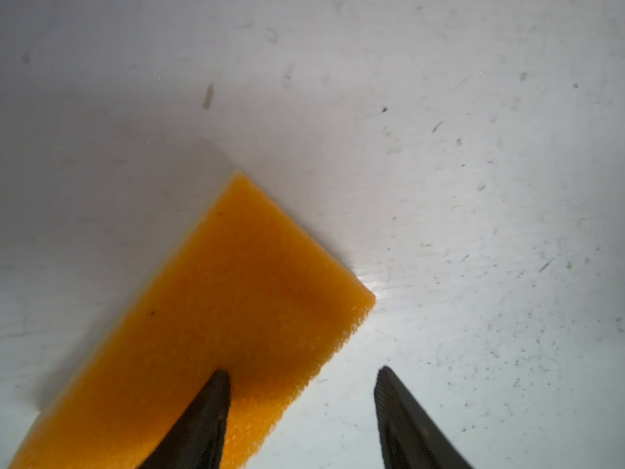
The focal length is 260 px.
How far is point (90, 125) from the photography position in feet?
0.266

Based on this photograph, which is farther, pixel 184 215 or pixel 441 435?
pixel 184 215

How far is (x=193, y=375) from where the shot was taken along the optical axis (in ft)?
0.283

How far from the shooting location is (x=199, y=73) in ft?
0.283

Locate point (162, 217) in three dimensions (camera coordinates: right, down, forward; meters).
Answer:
(-0.055, -0.006, 0.093)

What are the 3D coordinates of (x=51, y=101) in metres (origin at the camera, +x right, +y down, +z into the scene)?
(-0.081, -0.039, 0.077)

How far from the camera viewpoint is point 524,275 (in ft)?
0.492

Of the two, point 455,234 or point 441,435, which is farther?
point 455,234

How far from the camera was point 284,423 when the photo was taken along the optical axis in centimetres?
12.9

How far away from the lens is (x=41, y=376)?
94 millimetres

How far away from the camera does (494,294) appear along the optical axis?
0.147m

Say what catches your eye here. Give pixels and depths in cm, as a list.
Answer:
- orange sponge (237, 284): 8.5 cm

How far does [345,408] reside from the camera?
13.7 centimetres

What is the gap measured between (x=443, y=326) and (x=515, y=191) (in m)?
0.073

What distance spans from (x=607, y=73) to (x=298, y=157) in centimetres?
16.1

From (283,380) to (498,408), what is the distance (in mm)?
154

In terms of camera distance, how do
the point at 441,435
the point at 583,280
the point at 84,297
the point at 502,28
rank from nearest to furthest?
the point at 441,435 → the point at 84,297 → the point at 502,28 → the point at 583,280

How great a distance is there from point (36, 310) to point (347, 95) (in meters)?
0.134
